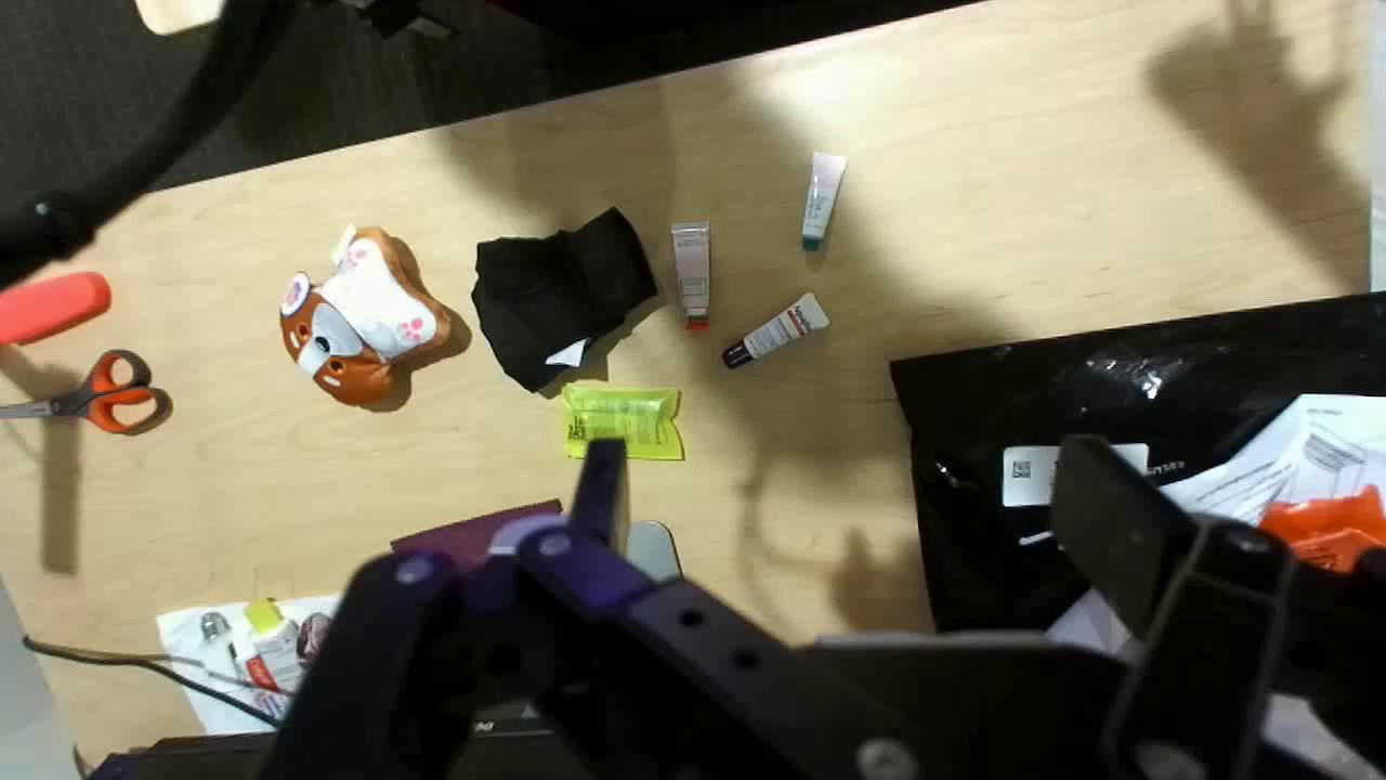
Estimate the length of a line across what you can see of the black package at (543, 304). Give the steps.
True size ≈ 13.8 cm
Endpoints: (480, 326), (650, 269)
Apparent size = √((650 - 480)² + (326 - 269)²) = 179 px
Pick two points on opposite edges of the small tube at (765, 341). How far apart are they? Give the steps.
True size ≈ 8.3 cm
Endpoints: (727, 365), (820, 308)
Apparent size = √((820 - 727)² + (365 - 308)²) = 109 px
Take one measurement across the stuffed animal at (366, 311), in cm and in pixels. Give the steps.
True size ≈ 11.3 cm
Endpoints: (302, 369), (408, 275)
Apparent size = √((408 - 302)² + (369 - 275)²) = 142 px
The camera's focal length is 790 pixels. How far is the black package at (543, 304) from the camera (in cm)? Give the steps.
Distance = focal length · true size / apparent size = 790 · 13.8 / 179 = 60.9 cm
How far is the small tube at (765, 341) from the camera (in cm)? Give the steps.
Distance = focal length · true size / apparent size = 790 · 8.3 / 109 = 60.2 cm
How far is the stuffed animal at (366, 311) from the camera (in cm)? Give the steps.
Distance = focal length · true size / apparent size = 790 · 11.3 / 142 = 62.9 cm
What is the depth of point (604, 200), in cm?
60.7
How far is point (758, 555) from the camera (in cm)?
66.4
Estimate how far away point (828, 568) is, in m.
0.66
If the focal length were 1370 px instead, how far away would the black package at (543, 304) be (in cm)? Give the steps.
Distance = focal length · true size / apparent size = 1370 · 13.8 / 179 = 105.6 cm
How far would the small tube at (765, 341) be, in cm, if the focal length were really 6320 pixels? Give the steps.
Distance = focal length · true size / apparent size = 6320 · 8.3 / 109 = 481.2 cm
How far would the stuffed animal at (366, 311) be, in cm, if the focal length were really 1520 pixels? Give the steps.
Distance = focal length · true size / apparent size = 1520 · 11.3 / 142 = 121.0 cm
